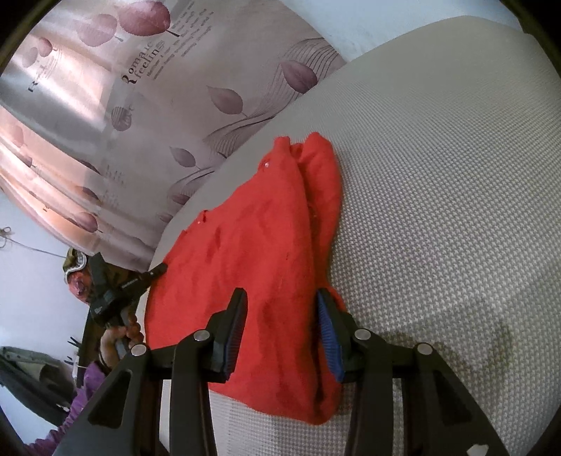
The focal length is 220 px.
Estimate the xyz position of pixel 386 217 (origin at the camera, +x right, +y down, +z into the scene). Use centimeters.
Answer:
(7.1, -1.3, 13.0)

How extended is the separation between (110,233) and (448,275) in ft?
3.667

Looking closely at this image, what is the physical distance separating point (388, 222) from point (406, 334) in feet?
0.231

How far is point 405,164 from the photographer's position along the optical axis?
0.134 metres

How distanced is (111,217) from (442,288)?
3.321 feet

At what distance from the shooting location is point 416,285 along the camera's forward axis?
97mm

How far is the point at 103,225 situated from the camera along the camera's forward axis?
2.433 ft

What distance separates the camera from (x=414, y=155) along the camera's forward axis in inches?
5.13

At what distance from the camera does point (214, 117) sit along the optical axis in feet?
1.337

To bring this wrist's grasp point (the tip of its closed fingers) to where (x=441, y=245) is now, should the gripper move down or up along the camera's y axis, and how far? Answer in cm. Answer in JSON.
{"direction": "up", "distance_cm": 3.2}

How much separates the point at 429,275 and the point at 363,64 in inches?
14.08

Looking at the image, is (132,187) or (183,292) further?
(132,187)

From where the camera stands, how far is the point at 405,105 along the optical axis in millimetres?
155

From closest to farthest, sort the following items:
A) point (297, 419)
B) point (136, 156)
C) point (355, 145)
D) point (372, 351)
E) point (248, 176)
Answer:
1. point (372, 351)
2. point (297, 419)
3. point (355, 145)
4. point (248, 176)
5. point (136, 156)

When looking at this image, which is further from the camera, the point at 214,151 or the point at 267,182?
the point at 214,151

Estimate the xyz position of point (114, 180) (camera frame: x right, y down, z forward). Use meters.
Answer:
(-0.552, -0.191, 0.550)

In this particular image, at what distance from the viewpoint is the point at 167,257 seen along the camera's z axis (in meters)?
0.414

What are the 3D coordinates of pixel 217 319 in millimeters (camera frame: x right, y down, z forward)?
(-28, 38, 92)

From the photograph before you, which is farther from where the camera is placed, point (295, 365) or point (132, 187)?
point (132, 187)

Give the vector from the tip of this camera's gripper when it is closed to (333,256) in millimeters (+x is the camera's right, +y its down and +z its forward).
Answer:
(37, -23, 20)

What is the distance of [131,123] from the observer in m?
0.417

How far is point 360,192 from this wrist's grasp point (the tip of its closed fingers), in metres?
0.098

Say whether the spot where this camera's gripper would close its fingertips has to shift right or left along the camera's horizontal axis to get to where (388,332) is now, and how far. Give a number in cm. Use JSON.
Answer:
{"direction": "right", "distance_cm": 5.7}

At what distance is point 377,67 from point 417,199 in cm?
25.9

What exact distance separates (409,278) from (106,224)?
105.6 centimetres

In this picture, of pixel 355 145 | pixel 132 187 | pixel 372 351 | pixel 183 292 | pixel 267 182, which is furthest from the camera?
pixel 132 187

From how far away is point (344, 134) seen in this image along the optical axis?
0.680ft
